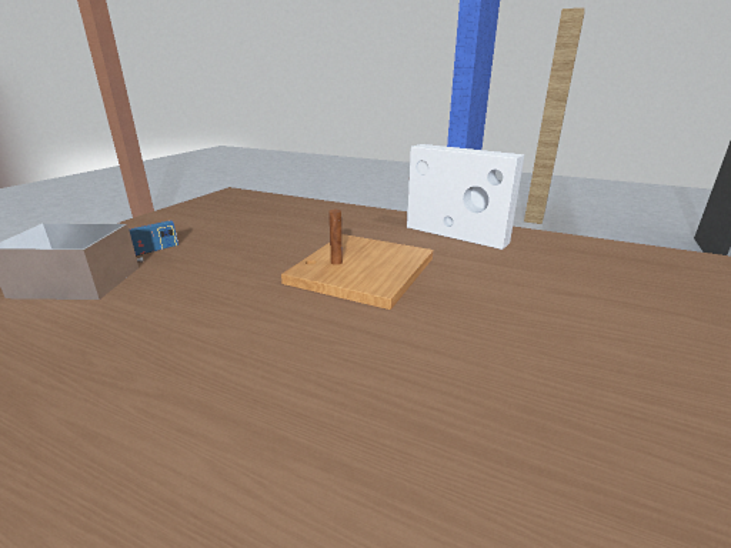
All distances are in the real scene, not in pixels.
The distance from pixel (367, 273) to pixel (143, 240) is 25.3 cm.
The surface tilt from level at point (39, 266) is 90°.
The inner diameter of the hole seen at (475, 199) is 3.1 cm.
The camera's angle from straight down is 64°.
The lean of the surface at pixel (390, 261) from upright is 90°.
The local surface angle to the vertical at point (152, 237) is 0°.
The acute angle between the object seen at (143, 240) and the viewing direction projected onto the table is 47°.
